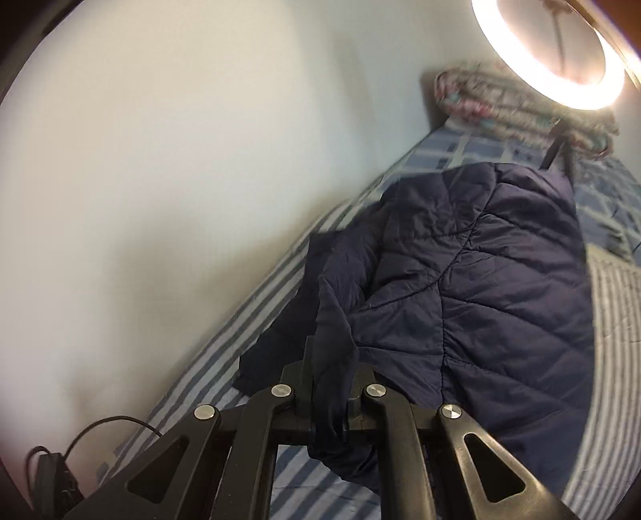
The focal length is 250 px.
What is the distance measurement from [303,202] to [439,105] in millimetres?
646

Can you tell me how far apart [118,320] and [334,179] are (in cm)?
35.6

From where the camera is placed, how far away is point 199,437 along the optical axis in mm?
52

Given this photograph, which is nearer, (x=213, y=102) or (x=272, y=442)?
(x=272, y=442)

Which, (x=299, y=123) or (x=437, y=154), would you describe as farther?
(x=437, y=154)

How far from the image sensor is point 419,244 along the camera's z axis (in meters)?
0.232

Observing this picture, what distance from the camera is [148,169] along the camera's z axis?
0.171 meters

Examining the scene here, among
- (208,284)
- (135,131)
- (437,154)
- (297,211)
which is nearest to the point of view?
(135,131)

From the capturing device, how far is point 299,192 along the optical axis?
32.8 cm

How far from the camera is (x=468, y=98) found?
51.9 centimetres

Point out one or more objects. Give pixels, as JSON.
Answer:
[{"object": "striped bed", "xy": [224, 352]}, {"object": "floral blanket", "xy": [513, 104]}, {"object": "navy quilted jacket", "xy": [481, 288]}]

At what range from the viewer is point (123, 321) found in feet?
0.618

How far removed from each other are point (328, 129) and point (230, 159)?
17.3 cm

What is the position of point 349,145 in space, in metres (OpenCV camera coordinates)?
(0.046, -0.222, 0.377)

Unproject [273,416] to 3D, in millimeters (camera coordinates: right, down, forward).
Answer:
(-14, 42, 64)

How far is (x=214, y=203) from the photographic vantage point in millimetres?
241

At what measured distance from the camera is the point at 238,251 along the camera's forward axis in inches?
11.12

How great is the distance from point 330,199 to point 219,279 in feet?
0.701
